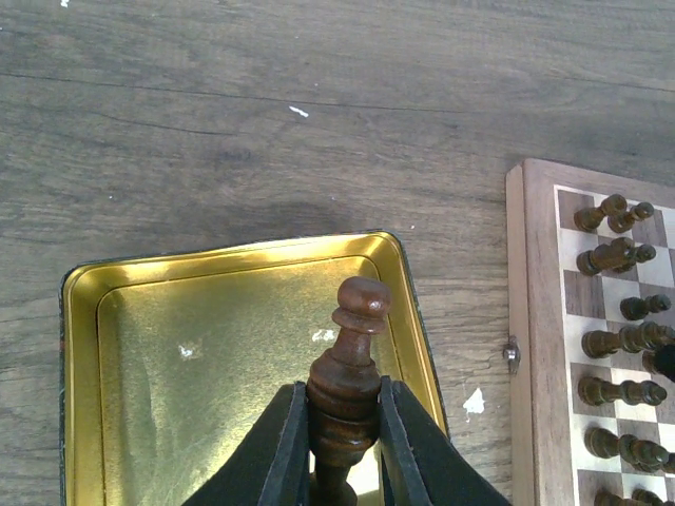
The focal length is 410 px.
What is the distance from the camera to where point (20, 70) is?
0.270m

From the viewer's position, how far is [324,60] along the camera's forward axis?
0.323m

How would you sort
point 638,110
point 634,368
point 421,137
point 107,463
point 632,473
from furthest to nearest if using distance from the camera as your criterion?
point 638,110 > point 421,137 > point 634,368 > point 632,473 > point 107,463

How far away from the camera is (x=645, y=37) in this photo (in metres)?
0.414

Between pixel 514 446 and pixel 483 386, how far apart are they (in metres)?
0.040

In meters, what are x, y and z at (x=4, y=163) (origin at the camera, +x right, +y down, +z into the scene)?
(-0.206, -0.057, 0.250)

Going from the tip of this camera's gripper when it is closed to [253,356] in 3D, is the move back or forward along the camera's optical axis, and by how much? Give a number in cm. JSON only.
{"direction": "forward", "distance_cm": 14.9}

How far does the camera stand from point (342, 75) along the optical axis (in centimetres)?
32.2

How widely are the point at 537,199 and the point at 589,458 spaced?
0.550ft

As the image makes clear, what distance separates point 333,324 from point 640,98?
0.366 meters

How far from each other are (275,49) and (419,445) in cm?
32.3

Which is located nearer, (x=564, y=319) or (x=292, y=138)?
(x=564, y=319)

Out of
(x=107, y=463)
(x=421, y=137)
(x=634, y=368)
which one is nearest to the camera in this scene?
(x=107, y=463)

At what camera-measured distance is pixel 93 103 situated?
10.77 inches

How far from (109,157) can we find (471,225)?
0.828 feet

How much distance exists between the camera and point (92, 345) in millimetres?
217

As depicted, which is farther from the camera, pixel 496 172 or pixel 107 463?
pixel 496 172

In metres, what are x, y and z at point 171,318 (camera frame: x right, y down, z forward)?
(-0.100, 0.037, 0.242)

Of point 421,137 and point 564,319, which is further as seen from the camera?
point 421,137

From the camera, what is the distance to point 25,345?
8.79 inches

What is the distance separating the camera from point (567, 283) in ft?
0.905

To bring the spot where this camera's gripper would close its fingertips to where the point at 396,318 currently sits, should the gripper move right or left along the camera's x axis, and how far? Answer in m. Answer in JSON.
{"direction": "right", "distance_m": 0.032}

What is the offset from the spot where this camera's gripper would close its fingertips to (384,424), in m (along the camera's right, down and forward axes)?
(0.007, -0.003, -0.017)

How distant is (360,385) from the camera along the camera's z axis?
84 millimetres

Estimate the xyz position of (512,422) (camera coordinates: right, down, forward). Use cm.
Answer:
(10.9, 10.6, 26.3)

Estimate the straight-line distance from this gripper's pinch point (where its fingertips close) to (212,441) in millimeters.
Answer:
163
